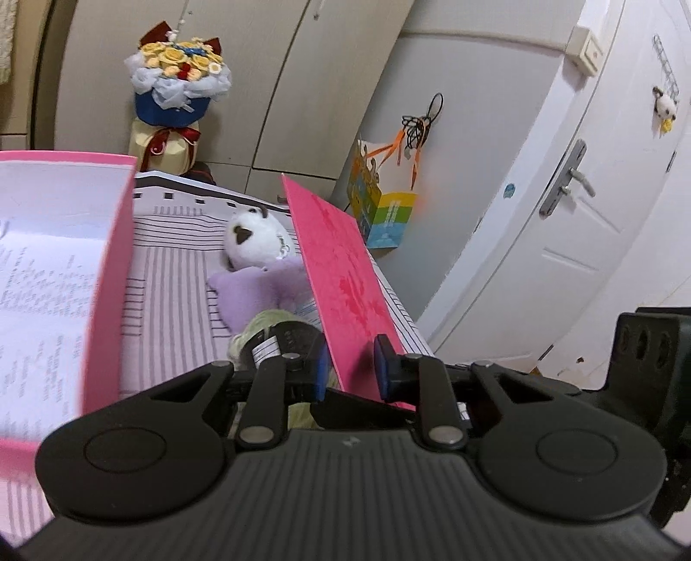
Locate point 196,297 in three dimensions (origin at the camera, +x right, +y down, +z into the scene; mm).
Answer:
(-159, 32, 309)

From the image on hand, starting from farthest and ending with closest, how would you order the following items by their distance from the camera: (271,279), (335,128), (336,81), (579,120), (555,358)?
(555,358)
(335,128)
(336,81)
(579,120)
(271,279)

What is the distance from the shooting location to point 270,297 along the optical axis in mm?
291

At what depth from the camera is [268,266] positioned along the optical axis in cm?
32.2

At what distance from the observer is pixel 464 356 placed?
3.313 ft

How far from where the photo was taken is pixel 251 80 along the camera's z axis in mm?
820

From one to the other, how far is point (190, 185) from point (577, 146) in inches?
32.49

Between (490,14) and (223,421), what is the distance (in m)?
0.971

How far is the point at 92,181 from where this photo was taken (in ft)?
0.804

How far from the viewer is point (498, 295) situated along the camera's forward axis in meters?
0.842

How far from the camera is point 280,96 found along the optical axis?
0.894 meters

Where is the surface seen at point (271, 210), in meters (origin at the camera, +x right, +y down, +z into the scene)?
(-0.137, -0.099, 0.549)

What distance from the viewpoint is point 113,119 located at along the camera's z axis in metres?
0.677

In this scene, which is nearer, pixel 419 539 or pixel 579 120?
pixel 419 539

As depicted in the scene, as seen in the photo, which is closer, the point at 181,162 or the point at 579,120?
the point at 579,120

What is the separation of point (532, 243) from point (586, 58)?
19.39 inches

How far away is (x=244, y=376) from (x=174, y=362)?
0.195m
